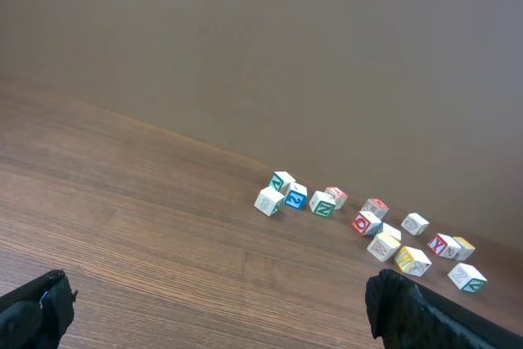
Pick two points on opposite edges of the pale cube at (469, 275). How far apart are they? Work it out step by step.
Actual size ≈ 3.9 cm
Opposite edges: (458, 287), (476, 269)
Apparent size = √((476 - 458)² + (287 - 269)²) = 25 px
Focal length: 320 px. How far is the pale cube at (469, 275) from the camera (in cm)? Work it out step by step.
Depth = focal length × actual size / apparent size = 320 × 3.9 / 25 = 49.9 cm
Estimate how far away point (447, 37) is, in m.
0.516
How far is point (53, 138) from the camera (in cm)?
46.8
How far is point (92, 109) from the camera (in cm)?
59.9
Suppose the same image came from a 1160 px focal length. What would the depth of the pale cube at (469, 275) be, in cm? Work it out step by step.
Depth = focal length × actual size / apparent size = 1160 × 3.9 / 25 = 181.0 cm
